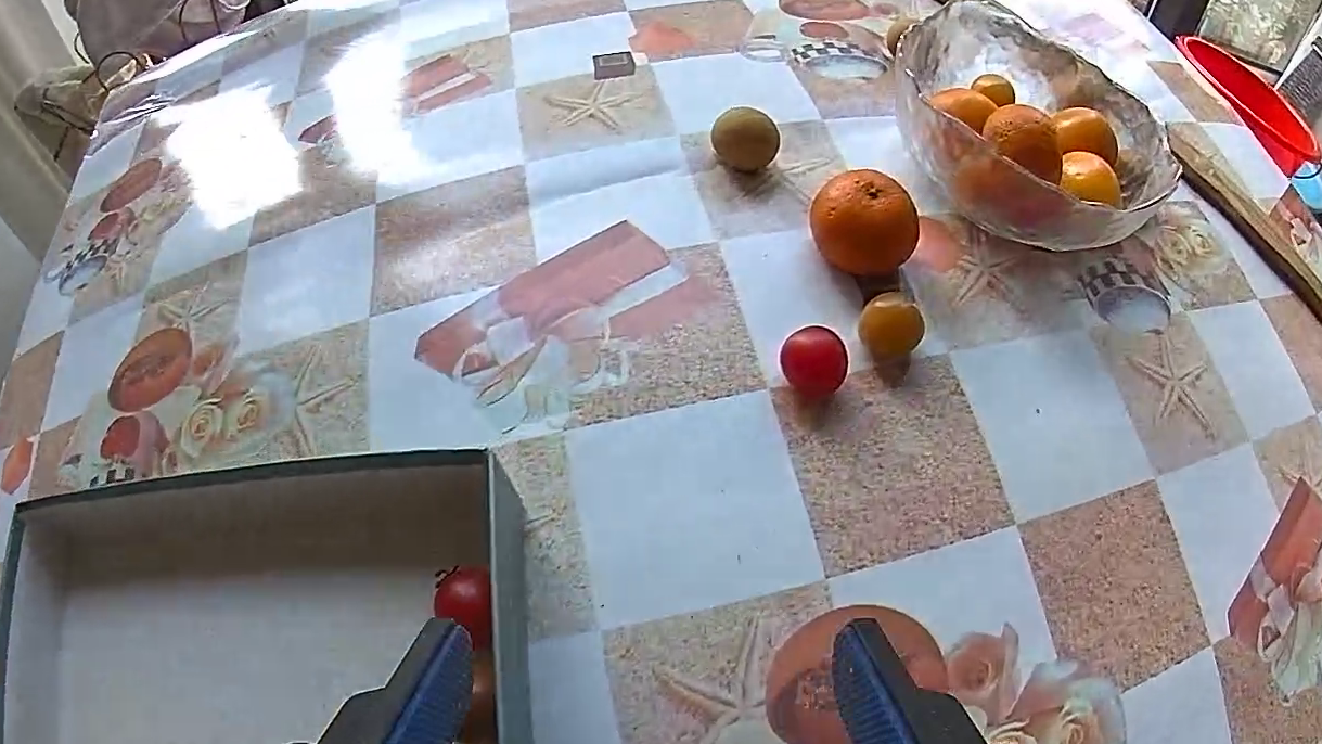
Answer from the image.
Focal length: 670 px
Measure the width of the red tomato @ (x=814, y=360) from the image.
Answer: 2.1 centimeters
Find the depth of the red tomato @ (x=814, y=360).
A: 9.1 centimeters
B: 19.8 centimeters
C: 1.9 centimeters
D: 4.2 centimeters
Answer: B: 19.8 centimeters
In the actual world, the red tomato @ (x=814, y=360) is how far from the grey box @ (x=513, y=691)?
A: 6.3 centimeters
B: 3.1 centimeters
C: 1.5 centimeters
D: 12.8 centimeters
Answer: D: 12.8 centimeters
